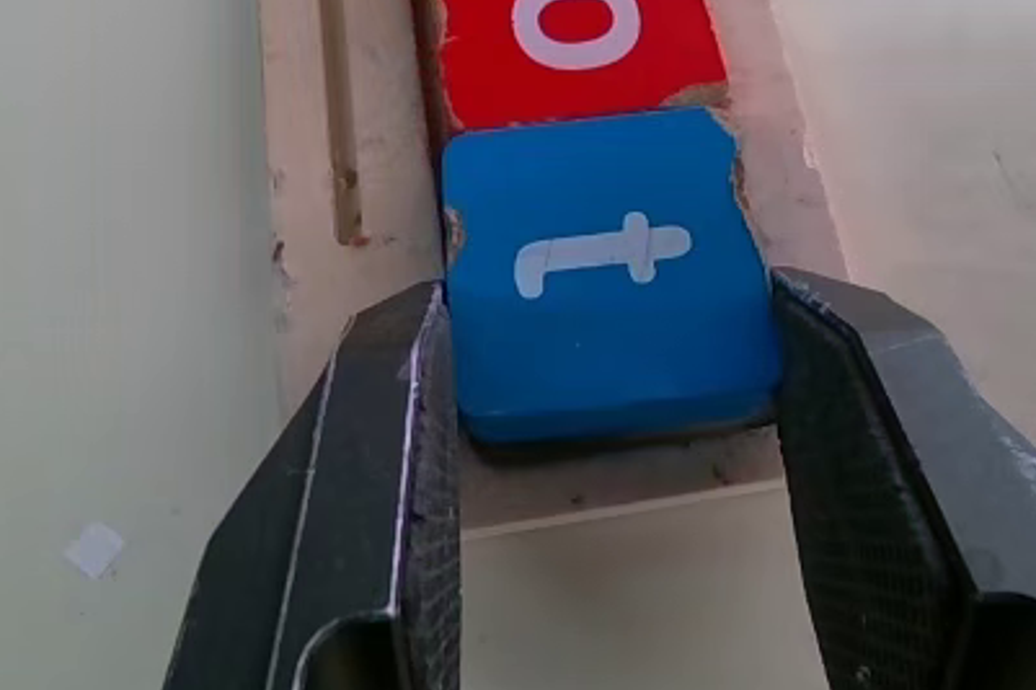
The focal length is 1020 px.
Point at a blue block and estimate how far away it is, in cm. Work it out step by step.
Position in the image: (605, 275)
Edge pixels: (590, 122), (625, 435)
Apparent size = √((625 − 590)² + (435 − 122)²) = 315 px
Actual size ≈ 3.2 cm
Depth = focal length × actual size / apparent size = 1020 × 3.2 / 315 = 10.4 cm
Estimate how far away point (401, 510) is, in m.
0.07
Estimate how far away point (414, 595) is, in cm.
6.2
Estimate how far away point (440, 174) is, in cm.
11.3
